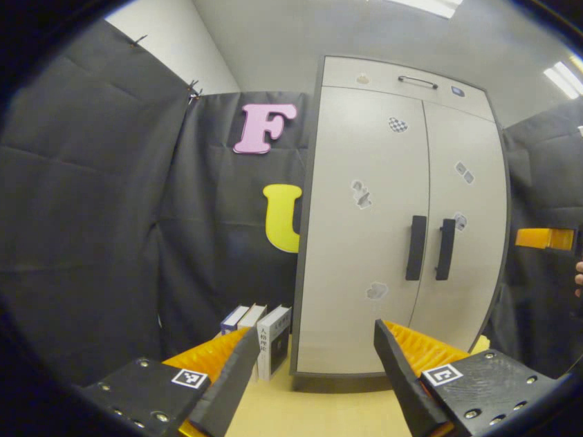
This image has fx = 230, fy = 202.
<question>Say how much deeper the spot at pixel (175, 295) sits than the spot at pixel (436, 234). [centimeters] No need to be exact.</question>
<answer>55 centimetres</answer>
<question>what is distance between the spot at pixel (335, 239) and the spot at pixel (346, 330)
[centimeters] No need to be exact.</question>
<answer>27 centimetres</answer>
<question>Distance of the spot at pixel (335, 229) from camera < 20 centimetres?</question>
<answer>no</answer>
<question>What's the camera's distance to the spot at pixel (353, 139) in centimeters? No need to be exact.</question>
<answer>46 centimetres</answer>
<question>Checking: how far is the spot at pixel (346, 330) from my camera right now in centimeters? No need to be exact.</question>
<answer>47 centimetres</answer>
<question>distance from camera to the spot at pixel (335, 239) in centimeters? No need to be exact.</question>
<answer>47 centimetres</answer>
